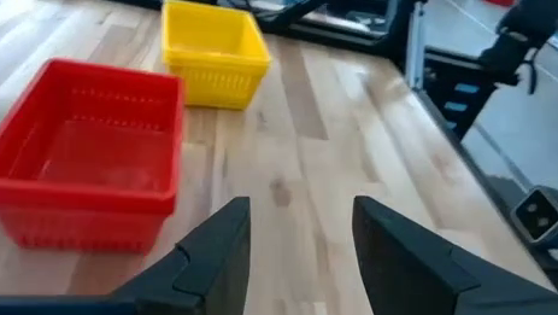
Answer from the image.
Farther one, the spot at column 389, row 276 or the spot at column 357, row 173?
The spot at column 357, row 173.
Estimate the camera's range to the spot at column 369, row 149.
48cm.
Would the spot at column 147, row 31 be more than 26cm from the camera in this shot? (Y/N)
Y.
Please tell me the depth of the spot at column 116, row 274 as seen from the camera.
27cm.
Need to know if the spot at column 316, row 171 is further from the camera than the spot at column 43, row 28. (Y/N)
N.
